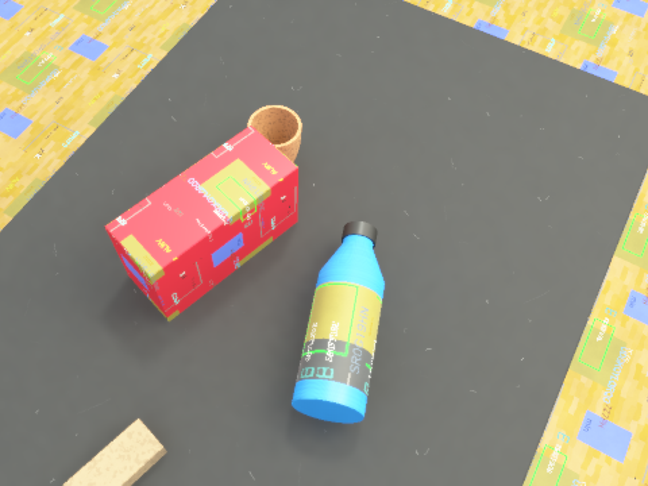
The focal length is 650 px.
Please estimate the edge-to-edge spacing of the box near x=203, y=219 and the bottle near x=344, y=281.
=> 4.6cm
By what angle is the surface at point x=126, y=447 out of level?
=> 0°
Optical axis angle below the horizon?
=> 61°
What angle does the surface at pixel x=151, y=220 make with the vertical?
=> 90°
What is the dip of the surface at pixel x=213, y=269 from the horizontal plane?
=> 90°
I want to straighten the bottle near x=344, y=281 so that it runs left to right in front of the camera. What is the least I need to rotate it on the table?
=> 80°
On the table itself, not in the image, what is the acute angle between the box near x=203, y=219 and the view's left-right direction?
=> 44°
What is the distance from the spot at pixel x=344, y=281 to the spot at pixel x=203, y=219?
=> 12.3cm
